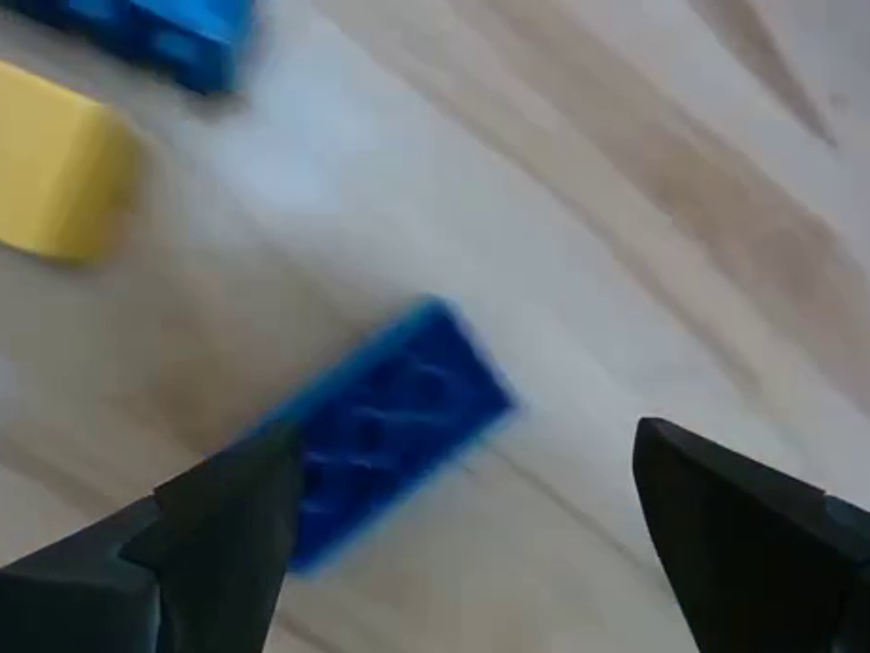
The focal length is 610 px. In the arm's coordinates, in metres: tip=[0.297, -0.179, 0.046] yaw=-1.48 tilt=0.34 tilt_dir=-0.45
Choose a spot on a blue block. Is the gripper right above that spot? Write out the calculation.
Blue block: pixel (392, 424)
Spot straight below the gripper: (436, 418)
Gap right in the image ≈ -0.009 m
Gap up in the image ≈ -0.001 m
Image right, in the arm's axes = (cos(yaw), sin(yaw)) = (cos(-1.48), sin(-1.48)) = (0.091, -0.996)
Image up, in the arm's axes = (-sin(yaw), cos(yaw)) = (0.996, 0.091)
Move = gap right × image right + gap up × image up = -0.009 × (0.091, -0.996) + (-0.001) × (0.996, 0.091) = (-0.002, 0.009) m
New position = tip + move = (0.297, -0.179) + (-0.002, 0.009) = (0.295, -0.170) m
Distance to move = √((-0.002)² + 0.009²) = 0.009 m
Lined up (within 0.02 m)? 0.009 < 0.02, so yes
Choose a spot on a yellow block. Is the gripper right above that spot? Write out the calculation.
Yellow block: pixel (2, 145)
Spot straight below the gripper: (436, 418)
Gap right in the image ≈ -0.081 m
Gap up in the image ≈ 0.053 m
Image right, in the arm's axes = (cos(yaw), sin(yaw)) = (cos(-1.48), sin(-1.48)) = (0.091, -0.996)
Image up, in the arm's axes = (-sin(yaw), cos(yaw)) = (0.996, 0.091)
Move = gap right × image right + gap up × image up = -0.081 × (0.091, -0.996) + 0.053 × (0.996, 0.091) = (0.045, 0.085) m
New position = tip + move = (0.297, -0.179) + (0.045, 0.085) = (0.342, -0.094) m
Distance to move = √(0.045² + 0.085²) = 0.096 m
Lined up (within 0.02 m)? 0.096 ≥ 0.02, so no
